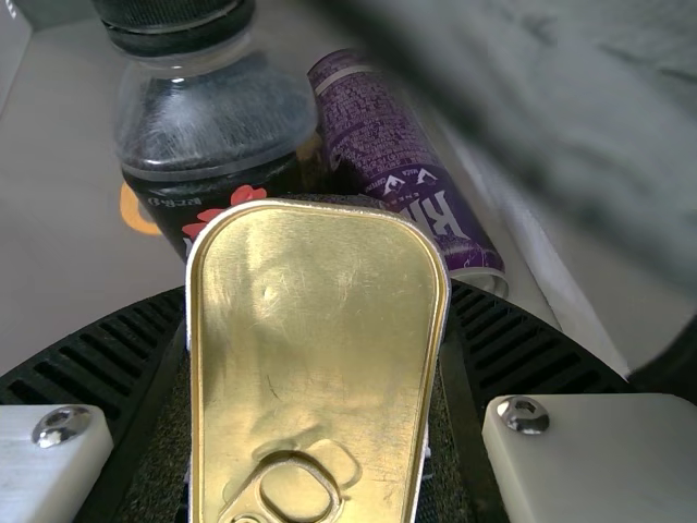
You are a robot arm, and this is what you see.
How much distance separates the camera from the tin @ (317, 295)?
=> 95 millimeters
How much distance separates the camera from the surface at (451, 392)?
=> 79 millimeters
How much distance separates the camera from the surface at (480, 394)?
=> 75 millimeters
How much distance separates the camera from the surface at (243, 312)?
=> 95 millimeters
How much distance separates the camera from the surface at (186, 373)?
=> 92 millimeters
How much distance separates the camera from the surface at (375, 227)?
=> 93 millimeters
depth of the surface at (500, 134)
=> 256 millimeters
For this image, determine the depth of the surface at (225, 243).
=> 92 millimeters
